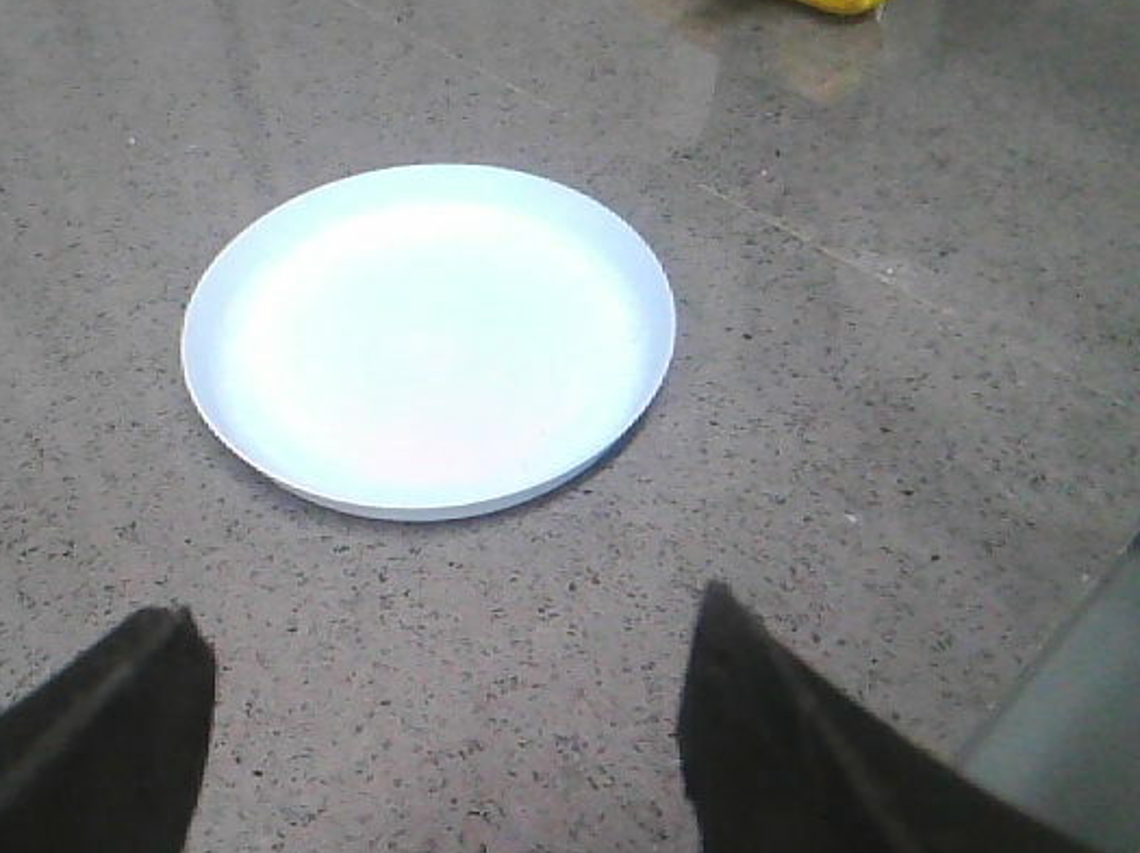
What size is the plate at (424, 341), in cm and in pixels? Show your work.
Actual size ≈ 18.0 cm
Opposite edges: (183, 342), (674, 342)
Size in the image = 674 − 183 = 491 px
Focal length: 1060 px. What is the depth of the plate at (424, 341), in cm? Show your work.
Depth = focal length × actual size / size in the image = 1060 × 18.0 / 491 = 38.9 cm
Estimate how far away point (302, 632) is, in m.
0.335
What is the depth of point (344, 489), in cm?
36.1
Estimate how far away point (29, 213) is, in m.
0.487
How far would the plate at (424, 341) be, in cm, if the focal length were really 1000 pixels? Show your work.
Depth = focal length × actual size / size in the image = 1000 × 18.0 / 491 = 36.7 cm
